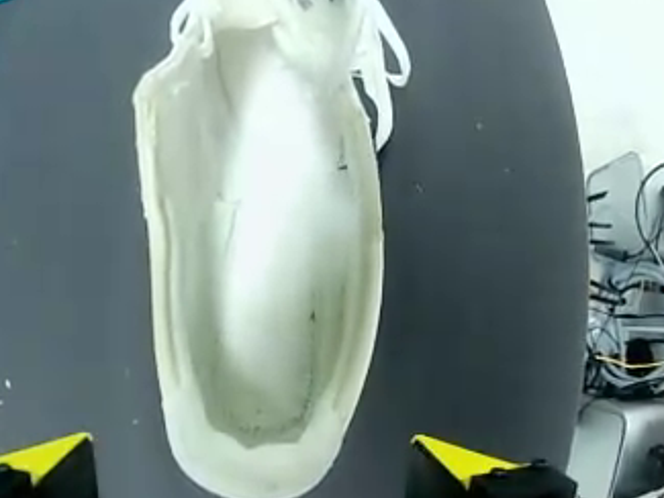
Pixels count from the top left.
1. Let me check the distance from pixel (166, 39) to pixel (401, 217). Report lengths in centimeters.
17.9
2. Give me the depth of pixel (362, 480). Report lengths in centimeters.
20.7
3. Let me know the depth of pixel (166, 39). Report lengths in centimeters.
23.4
